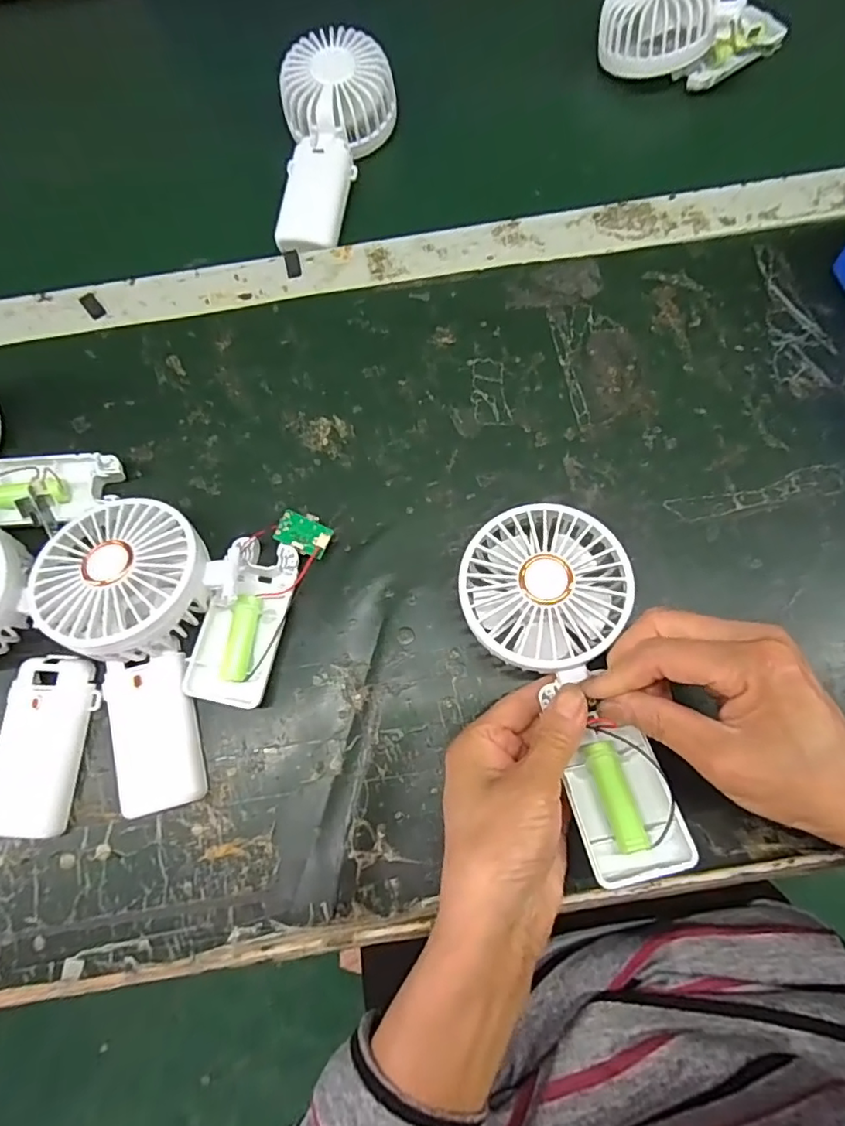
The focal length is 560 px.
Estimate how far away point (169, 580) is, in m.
0.29
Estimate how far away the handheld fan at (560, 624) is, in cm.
27.9
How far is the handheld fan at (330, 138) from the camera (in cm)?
42.1
